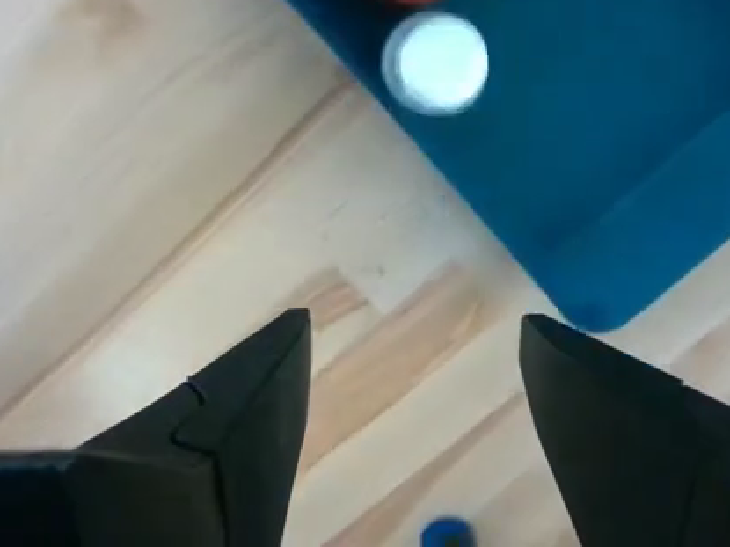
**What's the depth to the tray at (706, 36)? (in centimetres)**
around 27.4 centimeters

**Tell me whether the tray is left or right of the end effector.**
right

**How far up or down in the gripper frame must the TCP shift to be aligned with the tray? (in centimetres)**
up 5.3 centimeters

